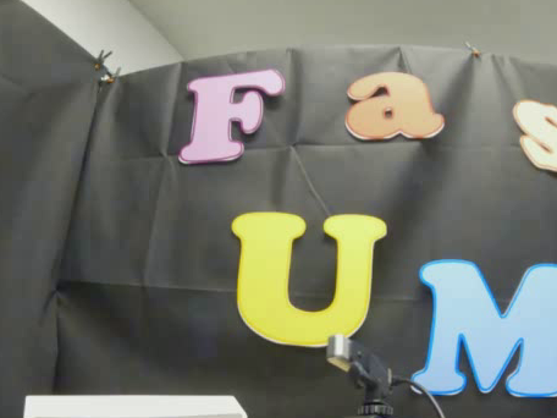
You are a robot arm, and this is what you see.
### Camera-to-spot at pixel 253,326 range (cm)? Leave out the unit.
81

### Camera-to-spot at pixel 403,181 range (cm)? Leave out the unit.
90

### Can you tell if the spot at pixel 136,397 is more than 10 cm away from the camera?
yes

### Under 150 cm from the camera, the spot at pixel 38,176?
yes

